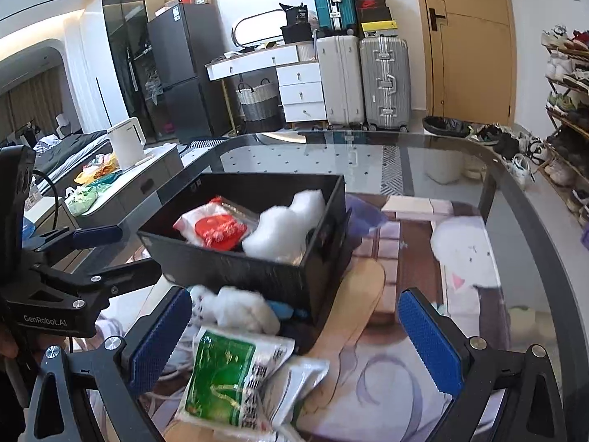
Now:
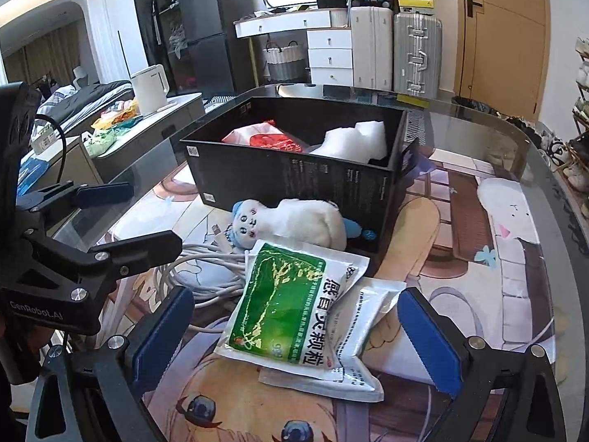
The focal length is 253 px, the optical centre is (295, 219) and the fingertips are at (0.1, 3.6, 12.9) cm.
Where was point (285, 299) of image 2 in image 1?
[223, 378]
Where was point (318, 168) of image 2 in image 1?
[243, 264]
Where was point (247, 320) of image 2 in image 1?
[196, 393]
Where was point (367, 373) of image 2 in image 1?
[296, 438]
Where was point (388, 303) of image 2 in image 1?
[315, 378]
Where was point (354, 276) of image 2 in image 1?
[282, 357]
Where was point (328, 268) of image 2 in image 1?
[257, 352]
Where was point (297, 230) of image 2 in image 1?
[232, 319]
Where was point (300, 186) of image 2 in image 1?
[234, 277]
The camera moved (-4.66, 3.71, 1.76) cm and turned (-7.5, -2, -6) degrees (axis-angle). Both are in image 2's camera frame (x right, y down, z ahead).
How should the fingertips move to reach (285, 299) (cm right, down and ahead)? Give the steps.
Same point in image 1: (223, 378)
Lens distortion: too large to triangulate
Estimated depth ≈ 13.3 cm
Right of the camera = (x - centre x) × depth / focal length = (285 - 295) × 13.3 / 253 = -0.5 cm
Down from the camera = (y - centre y) × depth / focal length = (299 - 219) × 13.3 / 253 = 4.2 cm
Offset = (right, down, depth) - fingertips = (-0.5, 4.2, 13.3) - (0.1, 3.6, 12.9) = (-0.6, 0.6, 0.4) cm
Between the fingers? yes
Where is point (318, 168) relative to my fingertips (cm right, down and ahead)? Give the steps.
Same point in image 1: (243, 264)
Lens distortion: small
Corrected for the turn = (243, 264) rotated by (7.5, 2, 6) degrees = (250, 225)
Shift in x = 250 - 318 = -68 px
Pixels from centre = 250 - 295 = -45 px
Depth = (focal length × move right - pixels from centre × move ahead) / shift = (253 × (-4.66) - (-45) × 1.76) / (-68) = (-1178.98 - (-79.2)) / (-68) = -1099.78 / (-68) = 16.2 cm
Right of the camera = (x - centre x) × depth / focal length = (318 - 295) × 16.2 / 253 = 1.5 cm
Down from the camera = (y - centre y) × depth / focal length = (168 - 219) × 16.2 / 253 = -3.3 cm
Offset = (right, down, depth) - fingertips = (1.5, -3.3, 16.2) - (0.1, 3.6, 12.9) = (1.4, -6.9, 3.3) cm
Between the fingers? no
